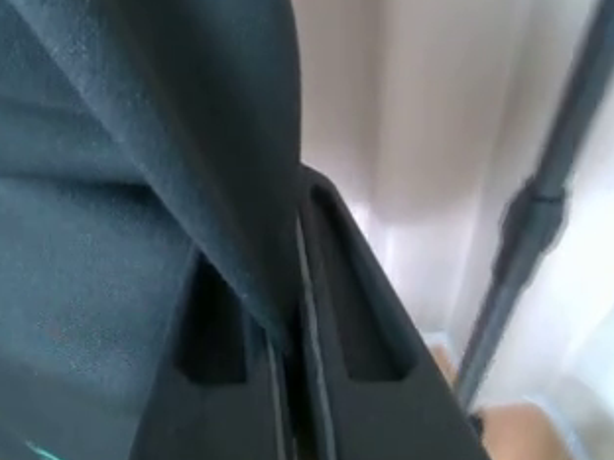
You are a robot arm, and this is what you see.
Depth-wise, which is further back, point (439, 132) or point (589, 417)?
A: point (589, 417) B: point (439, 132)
A
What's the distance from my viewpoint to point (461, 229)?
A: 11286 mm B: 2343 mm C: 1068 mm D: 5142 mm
C
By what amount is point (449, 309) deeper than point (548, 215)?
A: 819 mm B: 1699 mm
A
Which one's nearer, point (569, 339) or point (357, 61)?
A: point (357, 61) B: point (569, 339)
A
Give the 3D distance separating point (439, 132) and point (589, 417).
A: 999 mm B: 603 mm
B
